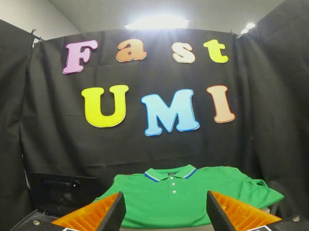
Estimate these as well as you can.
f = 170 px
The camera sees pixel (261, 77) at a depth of 0.951 meters.
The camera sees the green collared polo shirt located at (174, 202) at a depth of 0.312 meters.
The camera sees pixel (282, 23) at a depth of 0.665 meters.
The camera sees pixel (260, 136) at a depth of 0.928 meters.
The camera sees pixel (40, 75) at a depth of 1.058 meters.
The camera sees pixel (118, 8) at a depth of 2.282 meters.
